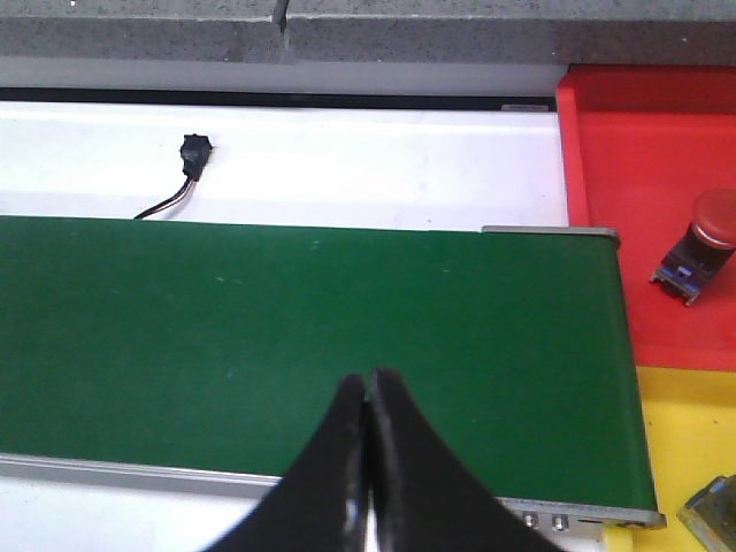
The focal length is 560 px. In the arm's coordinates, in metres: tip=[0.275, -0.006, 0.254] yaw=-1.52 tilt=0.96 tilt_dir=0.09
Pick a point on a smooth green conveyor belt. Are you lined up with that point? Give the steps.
Smooth green conveyor belt: pixel (165, 344)
Going straight down, the gripper lands at: (403, 547)
Offset right in the picture ~ -0.127 m
Offset up in the picture ~ 0.103 m
Picture right, in the arm's axes = (cos(yaw), sin(yaw)) = (cos(-1.52), sin(-1.52)) = (0.051, -0.999)
Picture up, in the arm's axes = (-sin(yaw), cos(yaw)) = (0.999, 0.051)
Move = offset right * picture right + offset up * picture up = -0.127 * (0.051, -0.999) + 0.103 * (0.999, 0.051) = (0.096, 0.132) m
Goal = tip + move = (0.275, -0.006) + (0.096, 0.132) = (0.371, 0.126) m
Distance to move = sqrt(0.096**2 + 0.132**2) = 0.163 m
Lined up (within 0.02 m)? 0.163 >= 0.02, so no
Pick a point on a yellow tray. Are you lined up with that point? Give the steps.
Yellow tray: pixel (688, 403)
Going straight down, the gripper lands at: (403, 547)
Offset right in the picture ~ 0.169 m
Offset up in the picture ~ 0.081 m
Picture right, in the arm's axes = (cos(yaw), sin(yaw)) = (cos(-1.52), sin(-1.52)) = (0.051, -0.999)
Picture up, in the arm's axes = (-sin(yaw), cos(yaw)) = (0.999, 0.051)
Move = offset right * picture right + offset up * picture up = 0.169 * (0.051, -0.999) + 0.081 * (0.999, 0.051) = (0.090, -0.165) m
Goal = tip + move = (0.275, -0.006) + (0.090, -0.165) = (0.365, -0.171) m
Distance to move = sqrt(0.090**2 + (-0.165)**2) = 0.188 m
Lined up (within 0.02 m)? 0.188 >= 0.02, so no
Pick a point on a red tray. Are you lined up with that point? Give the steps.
Red tray: pixel (648, 131)
Going straight down, the gripper lands at: (403, 547)
Offset right in the picture ~ 0.205 m
Offset up in the picture ~ 0.297 m
Picture right, in the arm's axes = (cos(yaw), sin(yaw)) = (cos(-1.52), sin(-1.52)) = (0.051, -0.999)
Picture up, in the arm's axes = (-sin(yaw), cos(yaw)) = (0.999, 0.051)
Move = offset right * picture right + offset up * picture up = 0.205 * (0.051, -0.999) + 0.297 * (0.999, 0.051) = (0.307, -0.190) m
Goal = tip + move = (0.275, -0.006) + (0.307, -0.190) = (0.582, -0.196) m
Distance to move = sqrt(0.307**2 + (-0.190)**2) = 0.361 m
Lined up (within 0.02 m)? 0.361 >= 0.02, so no
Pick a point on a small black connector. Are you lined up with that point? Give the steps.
Small black connector: pixel (196, 150)
Going straight down, the gripper lands at: (403, 547)
Offset right in the picture ~ -0.157 m
Offset up in the picture ~ 0.304 m
Picture right, in the arm's axes = (cos(yaw), sin(yaw)) = (cos(-1.52), sin(-1.52)) = (0.051, -0.999)
Picture up, in the arm's axes = (-sin(yaw), cos(yaw)) = (0.999, 0.051)
Move = offset right * picture right + offset up * picture up = -0.157 * (0.051, -0.999) + 0.304 * (0.999, 0.051) = (0.296, 0.172) m
Goal = tip + move = (0.275, -0.006) + (0.296, 0.172) = (0.571, 0.166) m
Distance to move = sqrt(0.296**2 + 0.172**2) = 0.342 m
Lined up (within 0.02 m)? 0.342 >= 0.02, so no
